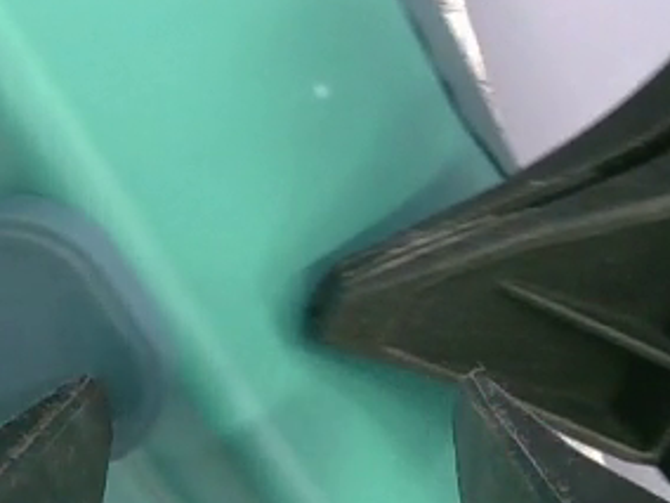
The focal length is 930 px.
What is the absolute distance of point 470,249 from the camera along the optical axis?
18.0 centimetres

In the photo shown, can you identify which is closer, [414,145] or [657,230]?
[657,230]

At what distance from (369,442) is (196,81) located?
0.269 feet

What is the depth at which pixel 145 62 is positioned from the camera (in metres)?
0.168

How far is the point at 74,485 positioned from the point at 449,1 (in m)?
0.547

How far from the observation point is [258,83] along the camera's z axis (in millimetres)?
192

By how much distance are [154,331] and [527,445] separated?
7.5cm

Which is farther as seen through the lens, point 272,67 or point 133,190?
point 272,67

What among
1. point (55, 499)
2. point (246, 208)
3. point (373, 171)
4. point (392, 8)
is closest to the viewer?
point (55, 499)

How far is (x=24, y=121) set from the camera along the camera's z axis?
0.151m

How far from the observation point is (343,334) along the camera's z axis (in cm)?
18.0

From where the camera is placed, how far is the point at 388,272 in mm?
178

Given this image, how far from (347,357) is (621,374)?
0.196 feet

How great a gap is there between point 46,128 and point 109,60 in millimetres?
19

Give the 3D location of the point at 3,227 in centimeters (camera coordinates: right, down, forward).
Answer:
(-5.4, -0.4, 14.9)

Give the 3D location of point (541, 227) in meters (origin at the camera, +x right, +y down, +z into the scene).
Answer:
(0.040, -0.005, 0.180)

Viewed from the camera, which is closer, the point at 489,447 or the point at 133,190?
the point at 489,447

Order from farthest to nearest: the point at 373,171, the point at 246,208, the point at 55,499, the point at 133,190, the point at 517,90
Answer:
the point at 517,90, the point at 373,171, the point at 246,208, the point at 133,190, the point at 55,499

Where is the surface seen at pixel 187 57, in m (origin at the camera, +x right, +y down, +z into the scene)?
(-0.028, -0.037, 0.177)

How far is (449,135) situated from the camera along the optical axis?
250 millimetres

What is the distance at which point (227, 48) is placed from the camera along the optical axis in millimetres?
186

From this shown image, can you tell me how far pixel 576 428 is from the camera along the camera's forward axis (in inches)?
7.76
